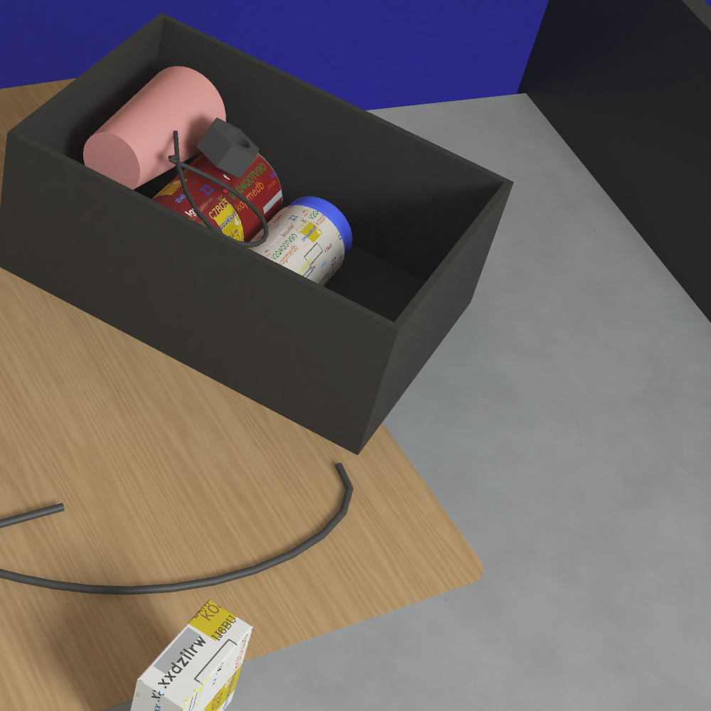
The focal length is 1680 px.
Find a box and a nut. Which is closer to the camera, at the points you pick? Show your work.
Box: pixel (196, 665), depth ≈ 91.5 cm
Nut: pixel (227, 148), depth ≈ 119.3 cm
Depths: 91.5 < 119.3
Closer: box
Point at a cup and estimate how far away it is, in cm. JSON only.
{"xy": [153, 126], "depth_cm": 119.7}
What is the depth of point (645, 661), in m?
1.083
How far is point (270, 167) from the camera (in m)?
1.251
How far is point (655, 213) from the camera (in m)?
1.386
